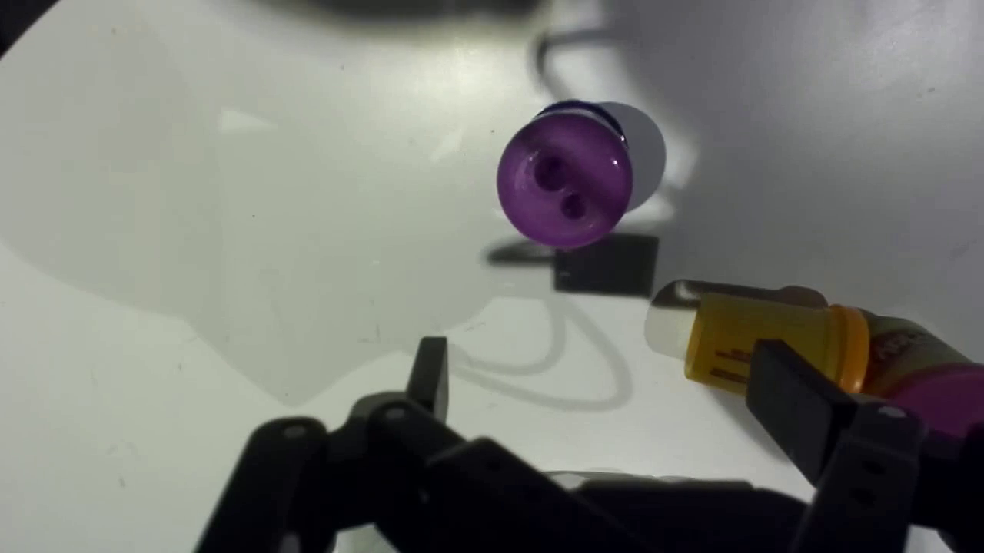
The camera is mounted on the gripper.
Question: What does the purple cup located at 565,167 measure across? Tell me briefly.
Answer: Approximately 46 mm.

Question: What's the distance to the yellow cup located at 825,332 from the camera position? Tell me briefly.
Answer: The camera is 208 mm from the yellow cup located at 825,332.

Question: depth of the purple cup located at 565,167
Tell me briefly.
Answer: Roughly 181 mm.

